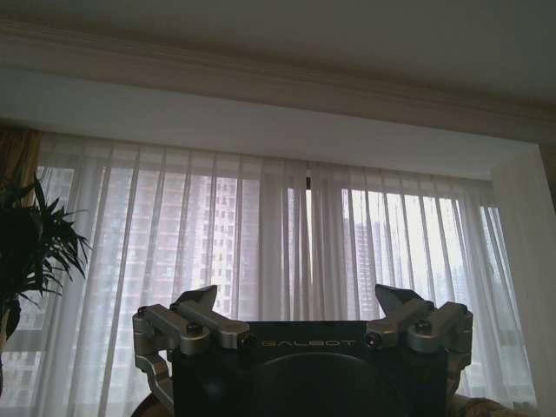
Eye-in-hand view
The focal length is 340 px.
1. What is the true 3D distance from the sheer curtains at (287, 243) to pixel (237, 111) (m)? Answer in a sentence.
In the real scene, the sheer curtains at (287, 243) and pixel (237, 111) are separated by 1.064 m, point to point.
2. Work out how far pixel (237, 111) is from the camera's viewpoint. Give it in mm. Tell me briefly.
The distance between the lens and pixel (237, 111) is 1898 mm.
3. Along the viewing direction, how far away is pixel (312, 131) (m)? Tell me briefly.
The camera is separated from pixel (312, 131) by 2.111 m.
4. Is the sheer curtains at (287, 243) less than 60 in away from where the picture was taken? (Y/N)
N
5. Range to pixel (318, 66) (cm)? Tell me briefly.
Pixel (318, 66) has a depth from the camera of 187.4 cm.
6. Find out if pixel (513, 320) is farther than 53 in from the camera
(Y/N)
Y
